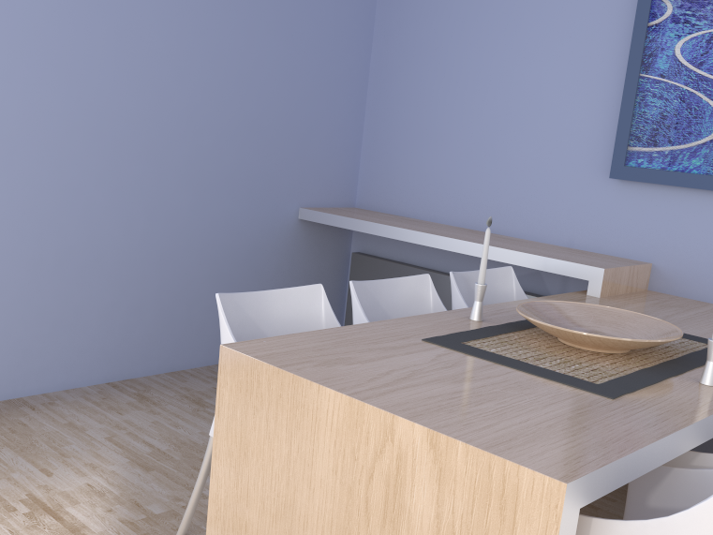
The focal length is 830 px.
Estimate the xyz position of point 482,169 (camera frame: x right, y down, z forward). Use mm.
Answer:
(655, -509, 4352)

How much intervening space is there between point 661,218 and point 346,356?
2.14m

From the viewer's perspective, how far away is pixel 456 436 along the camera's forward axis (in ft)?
5.48

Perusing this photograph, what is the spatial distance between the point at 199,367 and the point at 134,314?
52 cm

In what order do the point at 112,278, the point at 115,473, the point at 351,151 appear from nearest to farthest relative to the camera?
the point at 115,473, the point at 112,278, the point at 351,151

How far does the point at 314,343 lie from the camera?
2261 mm

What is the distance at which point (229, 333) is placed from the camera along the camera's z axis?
7.80 feet

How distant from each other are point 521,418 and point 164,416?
2136 mm

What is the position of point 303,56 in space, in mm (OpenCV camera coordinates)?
(-286, -1121, 4446)

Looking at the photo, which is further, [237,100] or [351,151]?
[351,151]

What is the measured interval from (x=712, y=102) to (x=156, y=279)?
2601 mm

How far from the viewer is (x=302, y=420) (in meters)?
1.95

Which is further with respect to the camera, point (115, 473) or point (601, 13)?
point (601, 13)

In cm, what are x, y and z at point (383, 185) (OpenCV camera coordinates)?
(16, -47, 481)

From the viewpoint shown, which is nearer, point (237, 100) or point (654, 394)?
point (654, 394)

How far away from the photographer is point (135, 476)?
295 cm

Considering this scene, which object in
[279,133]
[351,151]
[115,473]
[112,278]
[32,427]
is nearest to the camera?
[115,473]

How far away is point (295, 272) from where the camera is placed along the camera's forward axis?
15.4 ft

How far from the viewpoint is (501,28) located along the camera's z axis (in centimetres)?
424

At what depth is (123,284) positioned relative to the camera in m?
3.88

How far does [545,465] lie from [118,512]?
5.39 ft

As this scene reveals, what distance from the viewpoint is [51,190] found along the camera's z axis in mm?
3531

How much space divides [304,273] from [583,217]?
1596 mm
